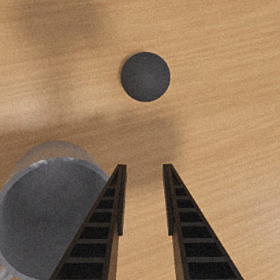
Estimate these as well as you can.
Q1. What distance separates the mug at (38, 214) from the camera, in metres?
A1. 0.250

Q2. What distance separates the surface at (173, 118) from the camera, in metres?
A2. 0.281

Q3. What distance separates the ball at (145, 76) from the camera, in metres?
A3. 0.225

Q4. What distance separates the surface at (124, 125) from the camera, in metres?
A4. 0.267

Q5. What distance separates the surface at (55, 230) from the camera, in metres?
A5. 0.238

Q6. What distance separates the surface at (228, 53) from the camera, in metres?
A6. 0.292

